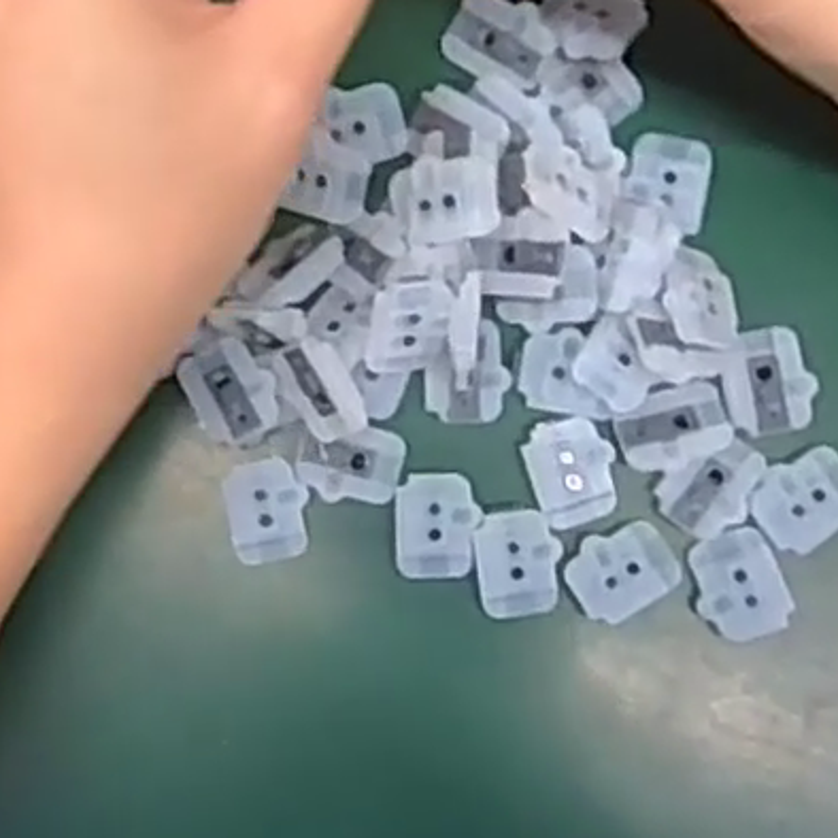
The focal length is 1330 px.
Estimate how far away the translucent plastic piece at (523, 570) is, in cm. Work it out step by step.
Endpoints: (518, 509), (518, 618)
True size ~ 2.2 cm
Size in pixels = 618 - 509 = 109 px
Depth = focal length * true size / size in pixels = 1330 * 2.2 / 109 = 26.8 cm
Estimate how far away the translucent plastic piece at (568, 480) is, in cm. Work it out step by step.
Endpoints: (566, 418), (566, 530)
True size ~ 2.3 cm
Size in pixels = 530 - 418 = 112 px
Depth = focal length * true size / size in pixels = 1330 * 2.3 / 112 = 27.3 cm
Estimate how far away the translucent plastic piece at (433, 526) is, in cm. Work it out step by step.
Endpoints: (438, 472), (438, 579)
True size ~ 2.2 cm
Size in pixels = 579 - 472 = 107 px
Depth = focal length * true size / size in pixels = 1330 * 2.2 / 107 = 27.3 cm
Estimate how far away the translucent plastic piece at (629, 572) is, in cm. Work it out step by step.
Endpoints: (573, 597), (666, 541)
True size ~ 2.2 cm
Size in pixels = sqrt((666 - 573)**2 + (597 - 541)**2) = 109 px
Depth = focal length * true size / size in pixels = 1330 * 2.2 / 109 = 26.8 cm
